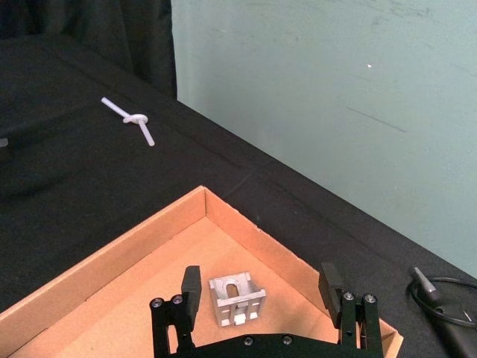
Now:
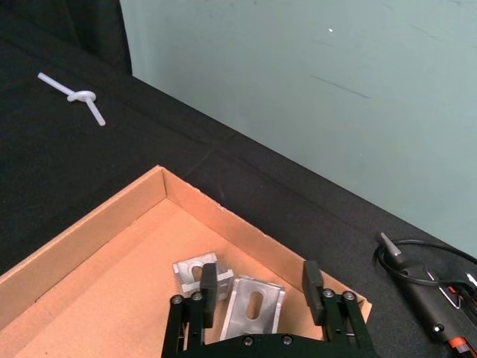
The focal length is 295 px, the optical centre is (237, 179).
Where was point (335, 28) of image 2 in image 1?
[373, 63]
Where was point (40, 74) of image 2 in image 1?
[103, 99]
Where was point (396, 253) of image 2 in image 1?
[430, 290]
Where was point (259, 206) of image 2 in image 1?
[292, 231]
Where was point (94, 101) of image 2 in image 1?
[146, 124]
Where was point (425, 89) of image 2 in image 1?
[467, 125]
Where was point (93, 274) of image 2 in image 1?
[136, 281]
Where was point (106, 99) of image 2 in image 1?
[156, 122]
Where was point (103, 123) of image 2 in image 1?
[152, 144]
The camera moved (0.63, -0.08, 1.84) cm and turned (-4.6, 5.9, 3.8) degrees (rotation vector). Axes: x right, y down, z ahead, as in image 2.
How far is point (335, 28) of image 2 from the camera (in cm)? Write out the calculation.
Same point in image 1: (373, 63)
Lens distortion: small
Corrected for the turn = (373, 63) rotated by (4.6, -5.9, -3.8) degrees = (333, 32)
Shift in y = 32 - 28 = 4 px, too small to triangulate
Estimated depth ≈ 50.3 cm
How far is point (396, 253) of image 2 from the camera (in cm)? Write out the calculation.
Same point in image 1: (430, 290)
Lens distortion: small
Corrected for the turn = (430, 290) rotated by (4.6, -5.9, -3.8) degrees = (391, 247)
Shift in y = 247 - 253 = -6 px, too small to triangulate
Estimated depth ≈ 25.5 cm
